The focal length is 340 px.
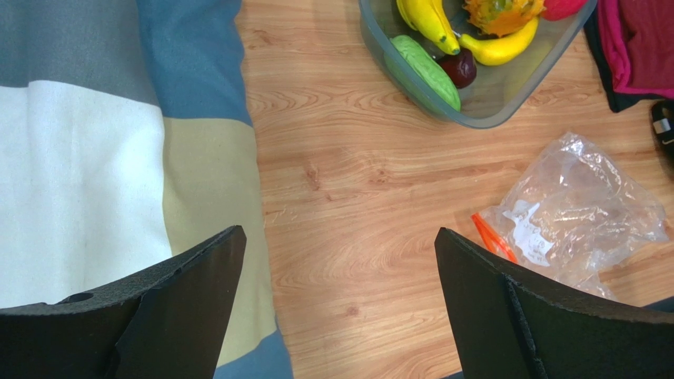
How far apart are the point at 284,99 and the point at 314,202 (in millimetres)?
129

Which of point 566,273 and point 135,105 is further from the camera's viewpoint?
point 566,273

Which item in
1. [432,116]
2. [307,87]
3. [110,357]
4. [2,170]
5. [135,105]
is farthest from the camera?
[432,116]

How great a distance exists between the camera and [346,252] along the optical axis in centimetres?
42.2

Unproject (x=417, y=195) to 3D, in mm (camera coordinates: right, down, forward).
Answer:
(101, 3, 456)

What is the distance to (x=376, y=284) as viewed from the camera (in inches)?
16.94

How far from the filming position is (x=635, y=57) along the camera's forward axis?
53.9 cm

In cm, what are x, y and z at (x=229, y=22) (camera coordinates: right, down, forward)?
(-10.3, -15.7, 31.4)

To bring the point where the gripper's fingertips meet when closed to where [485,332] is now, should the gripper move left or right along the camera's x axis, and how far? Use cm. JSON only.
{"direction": "right", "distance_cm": 4.2}

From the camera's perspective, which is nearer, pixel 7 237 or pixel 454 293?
pixel 454 293

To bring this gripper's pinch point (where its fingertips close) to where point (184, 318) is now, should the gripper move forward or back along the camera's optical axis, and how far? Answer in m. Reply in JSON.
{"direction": "back", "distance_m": 0.057}

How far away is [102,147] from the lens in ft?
0.654

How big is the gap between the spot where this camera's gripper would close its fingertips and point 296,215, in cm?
26.3

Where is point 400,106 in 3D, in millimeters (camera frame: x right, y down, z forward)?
(79, -116, 459)

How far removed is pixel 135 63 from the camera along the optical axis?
215 millimetres

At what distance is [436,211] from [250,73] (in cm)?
29.5

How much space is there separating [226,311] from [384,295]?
1.084 feet

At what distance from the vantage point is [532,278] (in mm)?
92

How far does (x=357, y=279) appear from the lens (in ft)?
1.389

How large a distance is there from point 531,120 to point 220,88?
46.2 cm

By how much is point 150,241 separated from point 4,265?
0.067 m

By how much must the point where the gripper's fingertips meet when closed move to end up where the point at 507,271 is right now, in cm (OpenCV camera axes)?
(4.7, 0.3, -5.4)

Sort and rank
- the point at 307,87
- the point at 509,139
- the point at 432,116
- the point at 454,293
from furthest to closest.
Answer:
the point at 509,139 → the point at 432,116 → the point at 307,87 → the point at 454,293

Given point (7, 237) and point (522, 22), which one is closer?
point (7, 237)

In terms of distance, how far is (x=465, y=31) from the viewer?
488 mm

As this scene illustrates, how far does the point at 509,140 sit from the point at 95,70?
505 millimetres

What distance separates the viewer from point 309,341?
1.316 ft
